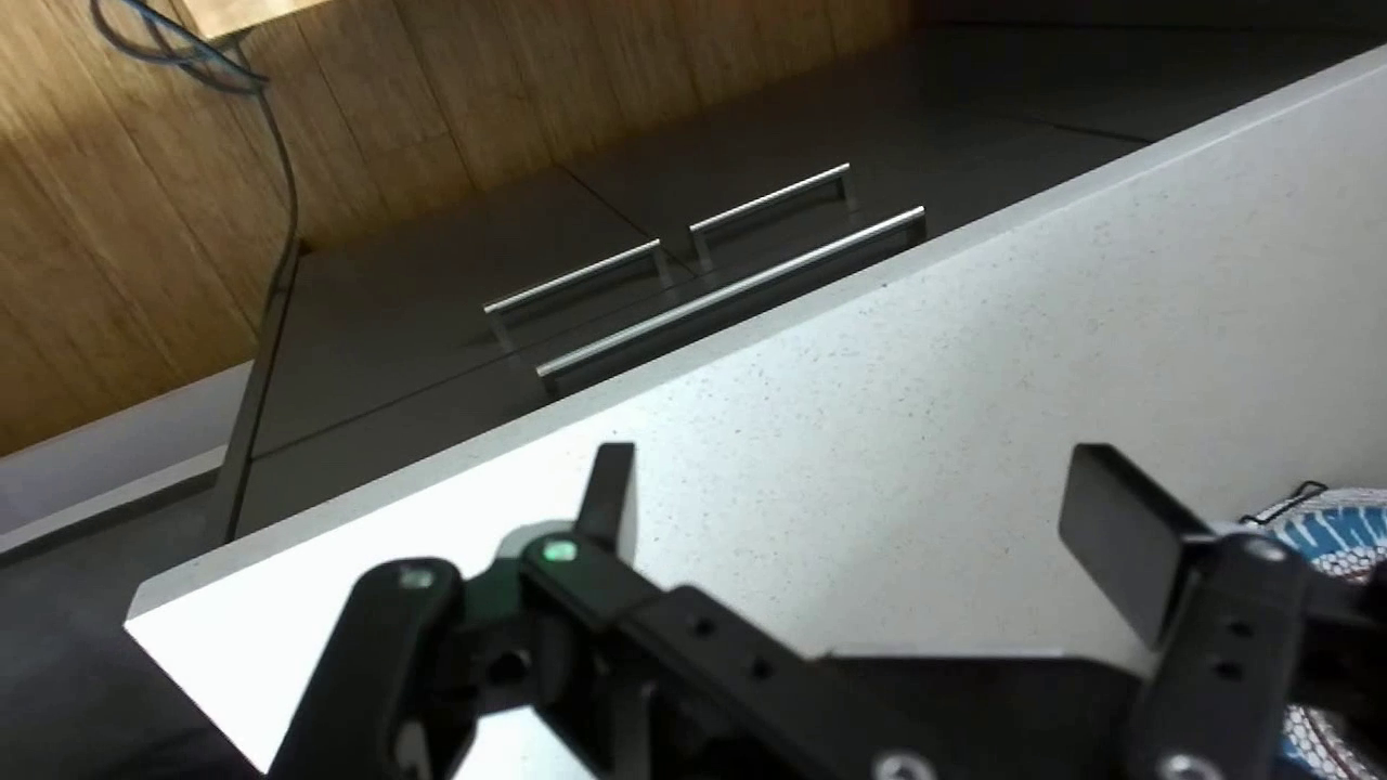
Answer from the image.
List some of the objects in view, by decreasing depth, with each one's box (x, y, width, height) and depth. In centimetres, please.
- dark kitchen cabinet: [567, 68, 352, 213]; 99.4 cm
- blue patterned pot holder: [1256, 489, 131, 291]; 86.4 cm
- dark kitchen cabinet: [254, 169, 409, 286]; 83.8 cm
- dark kitchen cabinet: [918, 25, 462, 117]; 78.7 cm
- dark kitchen cabinet: [536, 219, 386, 177]; 59.5 cm
- dark kitchen cabinet: [236, 356, 312, 180]; 58.9 cm

